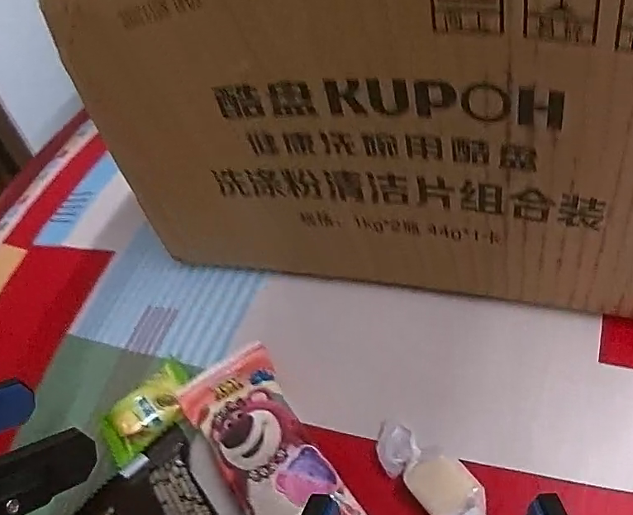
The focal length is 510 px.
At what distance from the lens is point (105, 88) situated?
0.555 feet

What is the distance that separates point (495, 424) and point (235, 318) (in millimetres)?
119

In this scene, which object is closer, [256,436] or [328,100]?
[328,100]

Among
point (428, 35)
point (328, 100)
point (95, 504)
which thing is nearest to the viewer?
point (428, 35)

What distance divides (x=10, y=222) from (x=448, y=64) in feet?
1.21

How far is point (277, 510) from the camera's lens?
14.6cm

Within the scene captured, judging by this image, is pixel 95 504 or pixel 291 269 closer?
pixel 95 504

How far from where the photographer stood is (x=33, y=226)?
1.123 ft

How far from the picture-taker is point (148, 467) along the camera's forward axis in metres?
0.17

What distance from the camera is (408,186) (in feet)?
0.52

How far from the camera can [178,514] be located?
0.15 meters

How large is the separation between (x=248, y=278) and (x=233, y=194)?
0.176 ft

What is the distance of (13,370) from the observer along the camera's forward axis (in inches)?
9.80

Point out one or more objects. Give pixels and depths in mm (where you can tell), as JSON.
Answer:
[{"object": "pink bear packet", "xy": [293, 494]}, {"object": "cardboard box", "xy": [425, 114], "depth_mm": 135}, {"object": "white wrapped candy", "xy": [438, 486], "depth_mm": 139}]

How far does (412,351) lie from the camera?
0.606 feet

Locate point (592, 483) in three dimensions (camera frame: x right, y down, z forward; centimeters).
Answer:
(8.6, 7.0, 13.2)

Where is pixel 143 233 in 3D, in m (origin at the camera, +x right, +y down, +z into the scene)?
(-0.101, -0.017, 0.286)

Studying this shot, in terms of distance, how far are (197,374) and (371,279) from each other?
0.08 metres
